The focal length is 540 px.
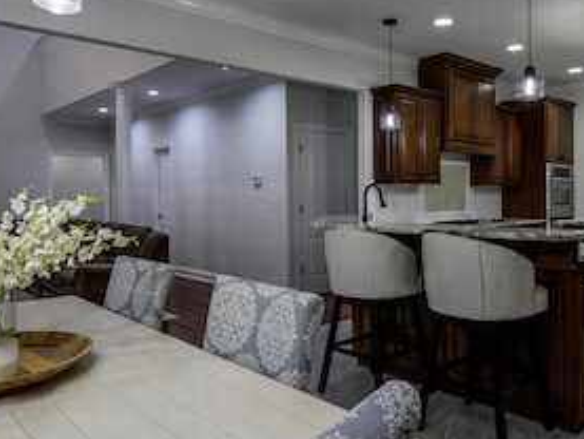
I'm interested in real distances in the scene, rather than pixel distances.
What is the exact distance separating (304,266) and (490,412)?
12.0ft

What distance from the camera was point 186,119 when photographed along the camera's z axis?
8.05 meters

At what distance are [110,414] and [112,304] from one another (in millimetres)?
1236

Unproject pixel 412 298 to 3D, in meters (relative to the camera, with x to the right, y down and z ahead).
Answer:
(0.69, 0.44, 2.98)

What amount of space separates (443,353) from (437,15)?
2.56 metres

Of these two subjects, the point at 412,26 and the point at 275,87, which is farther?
the point at 275,87

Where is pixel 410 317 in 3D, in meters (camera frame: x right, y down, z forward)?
(0.77, 0.62, 3.41)

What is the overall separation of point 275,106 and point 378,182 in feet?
6.41

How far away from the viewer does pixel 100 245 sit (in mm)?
1556

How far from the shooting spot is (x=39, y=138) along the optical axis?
9799mm

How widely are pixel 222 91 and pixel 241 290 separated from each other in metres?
5.81

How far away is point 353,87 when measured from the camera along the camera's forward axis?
4.89 m

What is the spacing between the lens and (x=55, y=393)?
1355 mm

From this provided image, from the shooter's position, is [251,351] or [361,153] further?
[361,153]

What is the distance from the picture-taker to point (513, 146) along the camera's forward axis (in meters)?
6.07

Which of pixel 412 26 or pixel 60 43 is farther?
pixel 60 43

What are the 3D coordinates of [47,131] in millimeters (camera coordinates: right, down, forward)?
(-4226, -1570, 9902)

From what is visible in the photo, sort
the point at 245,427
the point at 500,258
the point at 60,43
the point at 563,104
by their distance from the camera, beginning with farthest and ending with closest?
1. the point at 60,43
2. the point at 563,104
3. the point at 500,258
4. the point at 245,427

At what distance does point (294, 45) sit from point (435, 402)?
2967 mm

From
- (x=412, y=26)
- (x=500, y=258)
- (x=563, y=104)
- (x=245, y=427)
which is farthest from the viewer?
(x=563, y=104)

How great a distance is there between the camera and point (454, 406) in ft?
9.68

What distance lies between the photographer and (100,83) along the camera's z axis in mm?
7550

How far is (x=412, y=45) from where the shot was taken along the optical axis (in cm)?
489
